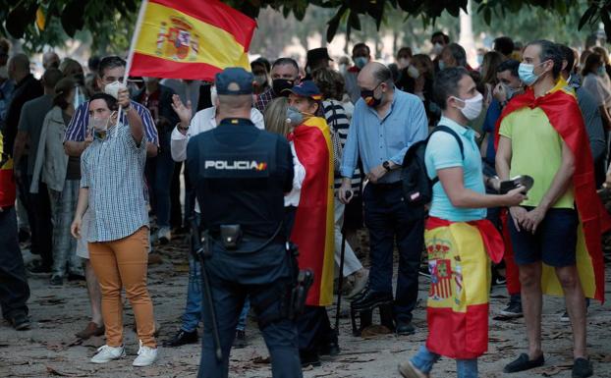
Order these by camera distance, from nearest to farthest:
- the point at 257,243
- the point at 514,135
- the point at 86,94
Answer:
the point at 257,243 → the point at 514,135 → the point at 86,94

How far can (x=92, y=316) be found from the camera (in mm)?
19344

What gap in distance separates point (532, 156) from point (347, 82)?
62.3 feet

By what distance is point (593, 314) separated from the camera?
778 inches

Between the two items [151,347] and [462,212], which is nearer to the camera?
[462,212]

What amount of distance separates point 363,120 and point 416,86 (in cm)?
1085

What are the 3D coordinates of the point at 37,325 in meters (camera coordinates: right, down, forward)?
(-2.21, 1.13, 20.44)

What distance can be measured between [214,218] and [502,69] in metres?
7.23

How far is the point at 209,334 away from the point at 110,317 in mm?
4270

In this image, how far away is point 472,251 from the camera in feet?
45.4

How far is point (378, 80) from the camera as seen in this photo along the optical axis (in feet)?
60.3

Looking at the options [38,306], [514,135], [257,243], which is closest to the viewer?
[257,243]

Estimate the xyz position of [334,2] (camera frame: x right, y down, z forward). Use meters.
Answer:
(0.32, -2.04, 27.13)

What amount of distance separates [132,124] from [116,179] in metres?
0.43

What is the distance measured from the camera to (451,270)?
13.9m

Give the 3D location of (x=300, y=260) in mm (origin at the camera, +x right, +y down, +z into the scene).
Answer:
(-37, 489, 16895)

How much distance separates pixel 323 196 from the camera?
17.0 m

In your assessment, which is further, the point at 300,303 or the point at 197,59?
the point at 197,59

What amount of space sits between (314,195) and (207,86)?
6687 mm

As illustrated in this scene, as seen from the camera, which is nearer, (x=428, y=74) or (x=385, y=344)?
(x=385, y=344)

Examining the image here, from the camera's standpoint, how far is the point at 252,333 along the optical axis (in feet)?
63.1

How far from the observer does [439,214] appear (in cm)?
1403

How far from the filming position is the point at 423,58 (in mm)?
29984
